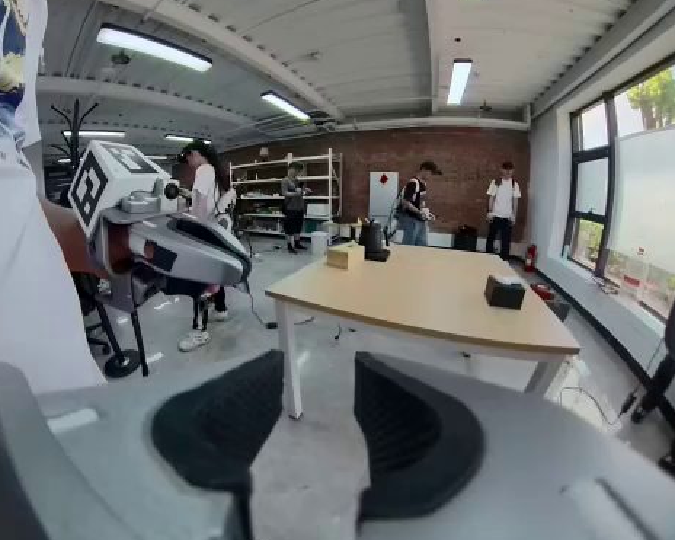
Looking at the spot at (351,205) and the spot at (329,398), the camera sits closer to the spot at (329,398).
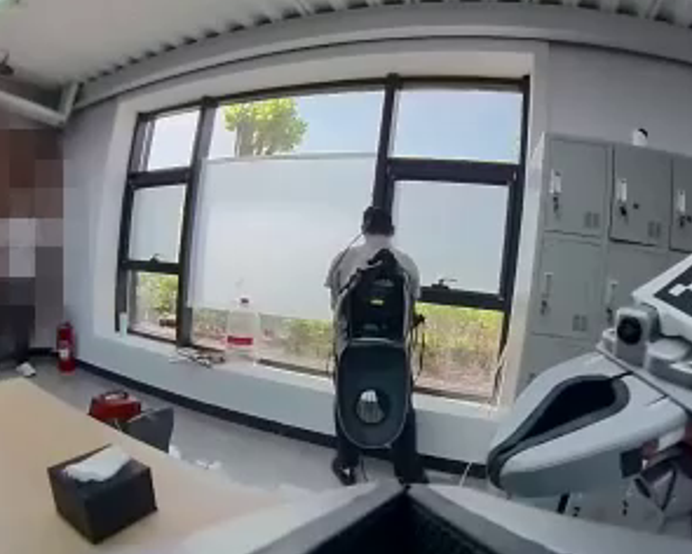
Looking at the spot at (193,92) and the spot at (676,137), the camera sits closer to the spot at (676,137).
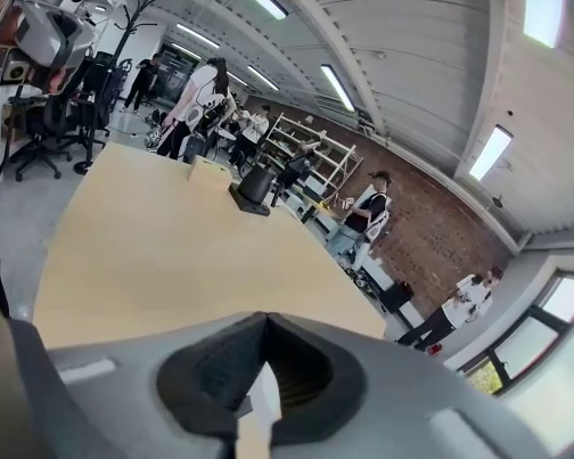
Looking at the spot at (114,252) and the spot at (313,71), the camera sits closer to the spot at (114,252).
